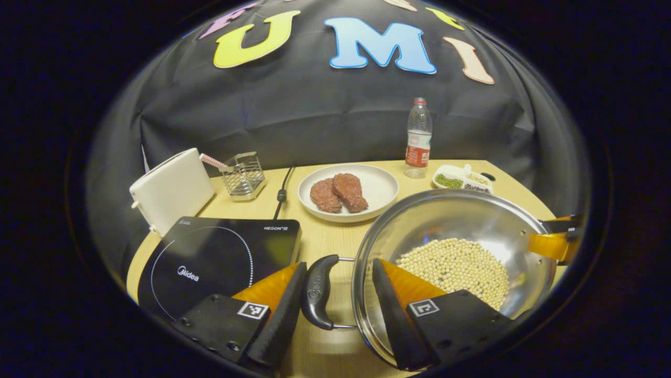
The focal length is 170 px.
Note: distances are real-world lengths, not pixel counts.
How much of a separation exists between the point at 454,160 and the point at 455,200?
0.420m

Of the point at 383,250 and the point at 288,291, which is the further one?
the point at 383,250

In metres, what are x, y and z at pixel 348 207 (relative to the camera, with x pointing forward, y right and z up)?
(0.309, 0.025, -0.031)

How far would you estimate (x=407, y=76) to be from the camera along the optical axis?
38.0cm

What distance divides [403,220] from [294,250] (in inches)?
5.49

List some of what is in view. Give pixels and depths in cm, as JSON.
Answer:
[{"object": "pot", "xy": [461, 246], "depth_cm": 18.5}, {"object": "cooktop", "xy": [215, 262], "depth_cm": 15.3}]

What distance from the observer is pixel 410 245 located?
0.662ft

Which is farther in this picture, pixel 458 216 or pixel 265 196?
pixel 265 196

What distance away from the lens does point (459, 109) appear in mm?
400

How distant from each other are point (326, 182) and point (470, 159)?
1.936ft

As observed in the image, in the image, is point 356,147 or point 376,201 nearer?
point 376,201

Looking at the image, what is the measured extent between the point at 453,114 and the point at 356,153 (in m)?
0.391

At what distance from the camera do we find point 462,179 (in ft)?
1.136

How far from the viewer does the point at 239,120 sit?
17.48 inches

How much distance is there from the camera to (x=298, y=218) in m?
0.312

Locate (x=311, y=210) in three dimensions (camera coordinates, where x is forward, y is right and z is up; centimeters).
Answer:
(29.2, -4.2, -3.7)

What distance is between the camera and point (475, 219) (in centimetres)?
19.0

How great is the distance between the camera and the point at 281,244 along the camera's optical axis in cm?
18.7
